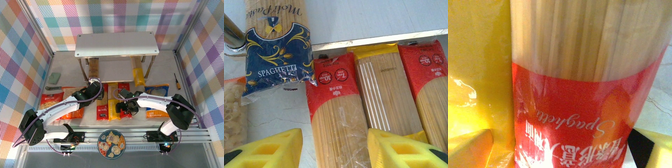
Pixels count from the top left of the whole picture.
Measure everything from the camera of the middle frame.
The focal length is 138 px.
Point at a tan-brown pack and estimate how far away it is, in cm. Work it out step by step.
Location: (276, 52)
Edges: (246, 49), (311, 49)
Size in pixels = 311 - 246 = 65 px
Physical size ≈ 7.2 cm
Distance = focal length · physical size / size in pixels = 138 · 7.2 / 65 = 15.3 cm
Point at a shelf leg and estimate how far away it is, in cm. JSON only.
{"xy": [231, 36], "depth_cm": 15.5}
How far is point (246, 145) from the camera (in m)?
0.066
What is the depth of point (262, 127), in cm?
20.9
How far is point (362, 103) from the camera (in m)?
0.215
